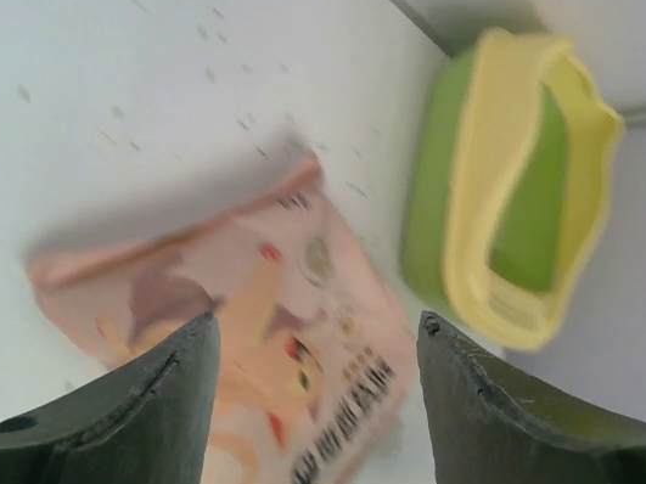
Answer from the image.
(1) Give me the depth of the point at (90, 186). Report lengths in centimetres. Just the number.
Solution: 35.8
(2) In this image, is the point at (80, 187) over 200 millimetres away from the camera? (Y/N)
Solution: Y
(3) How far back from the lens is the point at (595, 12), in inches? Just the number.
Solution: 23.2
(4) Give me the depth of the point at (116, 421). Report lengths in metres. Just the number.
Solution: 0.075
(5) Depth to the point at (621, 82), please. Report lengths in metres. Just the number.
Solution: 0.714
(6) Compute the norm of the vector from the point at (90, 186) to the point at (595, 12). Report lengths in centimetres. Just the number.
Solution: 56.3
